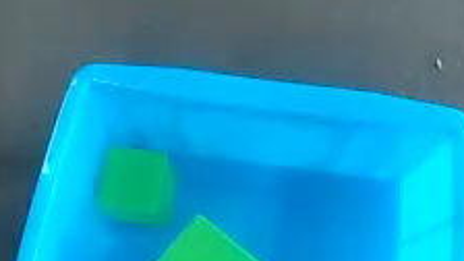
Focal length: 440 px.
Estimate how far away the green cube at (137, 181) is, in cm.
21.1
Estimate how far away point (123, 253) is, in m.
0.212
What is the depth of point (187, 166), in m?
0.225
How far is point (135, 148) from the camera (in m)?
0.226
